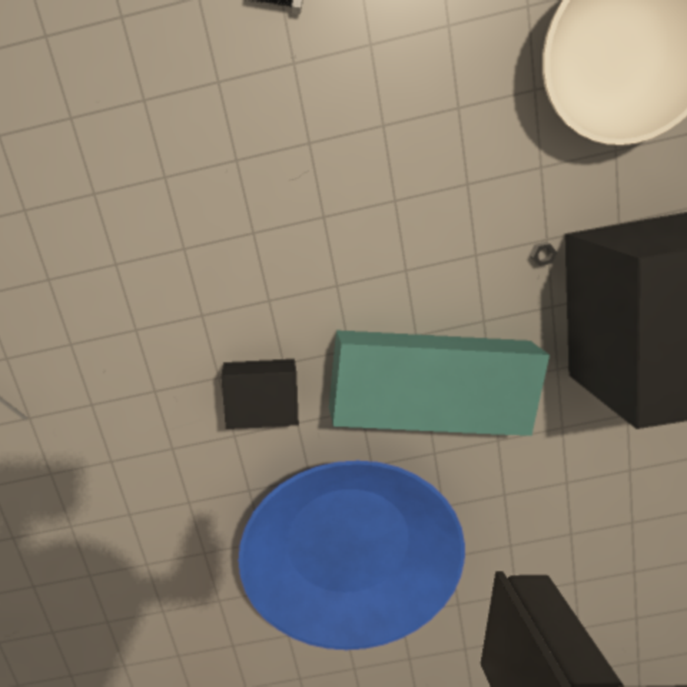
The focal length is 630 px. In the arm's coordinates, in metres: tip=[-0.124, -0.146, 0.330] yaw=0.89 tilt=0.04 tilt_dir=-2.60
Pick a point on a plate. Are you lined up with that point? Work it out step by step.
Plate: pixel (351, 556)
Where the gripper would land: (255, 276)
Offset right in the picture ≈ 0.073 m
Offset up in the picture ≈ -0.209 m
Picture right, in the arm's axes = (cos(yaw), sin(yaw)) = (cos(0.89), sin(0.89)) = (0.629, 0.777)
Picture up, in the arm's axes = (-sin(yaw), cos(yaw)) = (-0.777, 0.629)
Move = offset right × picture right + offset up × picture up = 0.073 × (0.629, 0.777) + (-0.209) × (-0.777, 0.629) = (0.208, -0.075) m
New position = tip + move = (-0.124, -0.146) + (0.208, -0.075) = (0.084, -0.221) m
Length of the move = √(0.208² + (-0.075)²) = 0.221 m
Lined up (within 0.02 m)? 0.221 ≥ 0.02, so no
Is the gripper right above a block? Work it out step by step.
Block: pixel (259, 394)
Where the gripper would land: (255, 276)
Offset right in the picture ≈ 0.003 m
Offset up in the picture ≈ -0.071 m
Picture right, in the arm's axes = (cos(yaw), sin(yaw)) = (cos(0.89), sin(0.89)) = (0.629, 0.777)
Picture up, in the arm's axes = (-sin(yaw), cos(yaw)) = (-0.777, 0.629)
Move = offset right × picture right + offset up × picture up = 0.003 × (0.629, 0.777) + (-0.071) × (-0.777, 0.629) = (0.057, -0.042) m
New position = tip + move = (-0.124, -0.146) + (0.057, -0.042) = (-0.067, -0.188) m
Length of the move = √(0.057² + (-0.042)²) = 0.071 m
Lined up (within 0.02 m)? 0.071 ≥ 0.02, so no
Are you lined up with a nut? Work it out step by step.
Nut: pixel (547, 258)
Where the gripper would land: (255, 276)
Offset right in the picture ≈ 0.184 m
Offset up in the picture ≈ 0.015 m
Picture right, in the arm's axes = (cos(yaw), sin(yaw)) = (cos(0.89), sin(0.89)) = (0.629, 0.777)
Picture up, in the arm's axes = (-sin(yaw), cos(yaw)) = (-0.777, 0.629)
Move = offset right × picture right + offset up × picture up = 0.184 × (0.629, 0.777) + 0.015 × (-0.777, 0.629) = (0.104, 0.152) m
New position = tip + move = (-0.124, -0.146) + (0.104, 0.152) = (-0.020, 0.006) m
Length of the move = √(0.104² + 0.152²) = 0.184 m
Lined up (within 0.02 m)? 0.184 ≥ 0.02, so no
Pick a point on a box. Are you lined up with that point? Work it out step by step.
Box: pixel (650, 317)
Where the gripper would land: (255, 276)
Offset right in the picture ≈ 0.205 m
Offset up in the picture ≈ 0.000 m
Picture right, in the arm's axes = (cos(yaw), sin(yaw)) = (cos(0.89), sin(0.89)) = (0.629, 0.777)
Picture up, in the arm's axes = (-sin(yaw), cos(yaw)) = (-0.777, 0.629)
Move = offset right × picture right + offset up × picture up = 0.205 × (0.629, 0.777) + 0.000 × (-0.777, 0.629) = (0.129, 0.159) m
New position = tip + move = (-0.124, -0.146) + (0.129, 0.159) = (0.005, 0.013) m
Length of the move = √(0.129² + 0.159²) = 0.205 m
Lined up (within 0.02 m)? 0.205 ≥ 0.02, so no
